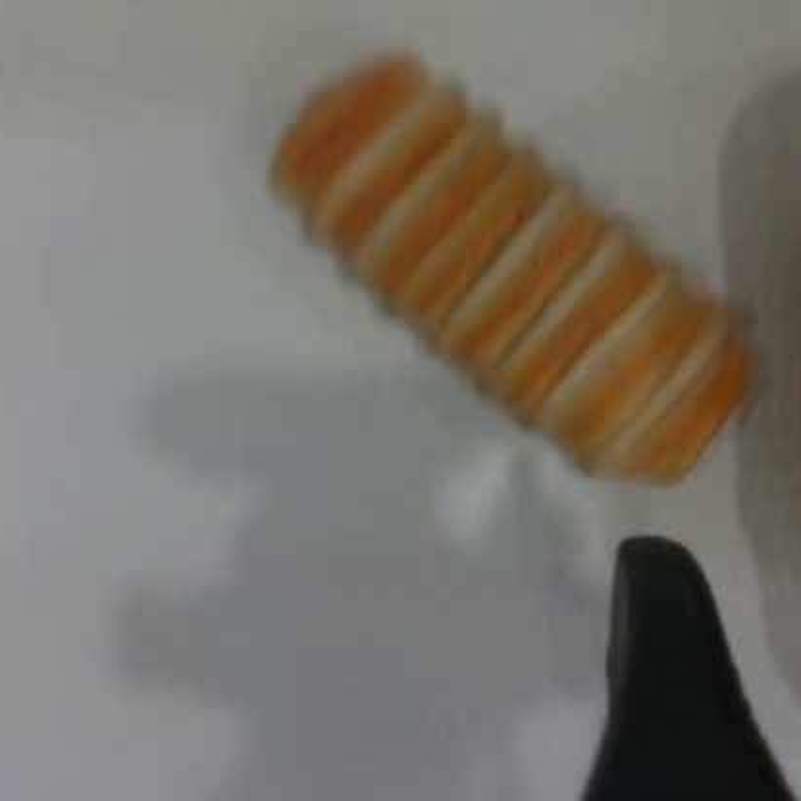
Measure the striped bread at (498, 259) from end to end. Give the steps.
True size ≈ 13.1 cm
Edges: (308, 104), (714, 436)
Apparent size = √((714 - 308)² + (436 - 104)²) = 524 px
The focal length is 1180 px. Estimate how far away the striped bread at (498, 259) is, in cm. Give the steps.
Distance from the camera = focal length · true size / apparent size = 1180 · 13.1 / 524 = 29.5 cm
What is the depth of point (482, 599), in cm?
31.4
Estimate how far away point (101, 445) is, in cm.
31.2
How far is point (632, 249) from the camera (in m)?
0.297
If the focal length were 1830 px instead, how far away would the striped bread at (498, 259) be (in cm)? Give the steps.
Distance from the camera = focal length · true size / apparent size = 1830 · 13.1 / 524 = 45.8 cm
